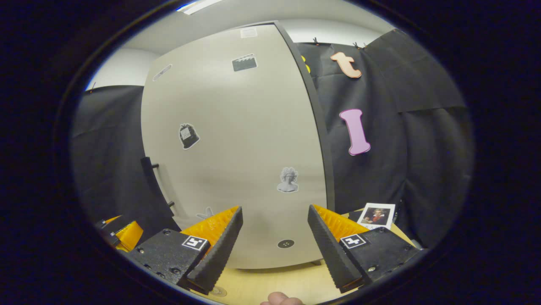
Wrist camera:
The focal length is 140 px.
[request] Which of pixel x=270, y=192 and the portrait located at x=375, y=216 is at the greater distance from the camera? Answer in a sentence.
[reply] In terms of distance to the camera, between pixel x=270, y=192 and the portrait located at x=375, y=216 the larger belongs to the portrait located at x=375, y=216.
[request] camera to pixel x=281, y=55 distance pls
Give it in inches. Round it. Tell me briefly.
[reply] Pixel x=281, y=55 appears at a camera distance of 8 in.
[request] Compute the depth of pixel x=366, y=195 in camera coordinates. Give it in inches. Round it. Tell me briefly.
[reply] The camera is separated from pixel x=366, y=195 by 28 in.
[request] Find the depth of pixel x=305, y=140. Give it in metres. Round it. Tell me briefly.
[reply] Measured from the camera, pixel x=305, y=140 is 0.22 m away.
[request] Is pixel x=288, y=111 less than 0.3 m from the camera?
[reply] yes
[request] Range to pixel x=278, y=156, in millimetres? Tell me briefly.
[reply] In camera coordinates, pixel x=278, y=156 has a depth of 216 mm.
